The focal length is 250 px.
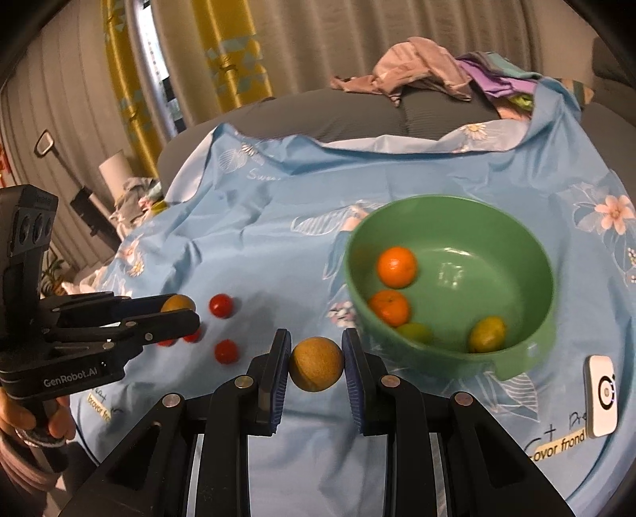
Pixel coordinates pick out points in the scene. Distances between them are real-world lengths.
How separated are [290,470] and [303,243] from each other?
293mm

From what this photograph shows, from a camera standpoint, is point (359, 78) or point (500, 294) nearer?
point (500, 294)

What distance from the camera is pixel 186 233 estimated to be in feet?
1.559

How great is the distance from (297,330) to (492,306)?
0.722 ft

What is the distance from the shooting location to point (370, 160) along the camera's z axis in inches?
21.57

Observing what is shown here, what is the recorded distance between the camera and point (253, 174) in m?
0.599

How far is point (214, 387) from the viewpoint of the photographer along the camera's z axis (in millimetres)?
225

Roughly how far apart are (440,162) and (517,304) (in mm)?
412

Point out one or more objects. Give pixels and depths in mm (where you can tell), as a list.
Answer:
- green bowl [529, 255]
- cloth [278, 223]: 374 mm

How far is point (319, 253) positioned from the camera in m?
0.346

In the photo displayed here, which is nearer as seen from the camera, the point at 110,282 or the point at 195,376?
the point at 195,376

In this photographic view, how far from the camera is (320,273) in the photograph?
319mm

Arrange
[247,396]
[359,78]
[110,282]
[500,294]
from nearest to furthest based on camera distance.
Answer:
[247,396]
[500,294]
[110,282]
[359,78]

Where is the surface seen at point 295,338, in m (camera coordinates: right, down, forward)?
(-0.022, 0.070, 0.252)

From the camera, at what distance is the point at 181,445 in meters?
0.051

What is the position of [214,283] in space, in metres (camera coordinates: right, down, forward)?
(-0.155, 0.017, 0.350)

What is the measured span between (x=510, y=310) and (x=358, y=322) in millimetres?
173

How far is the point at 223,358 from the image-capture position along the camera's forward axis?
23.4 centimetres
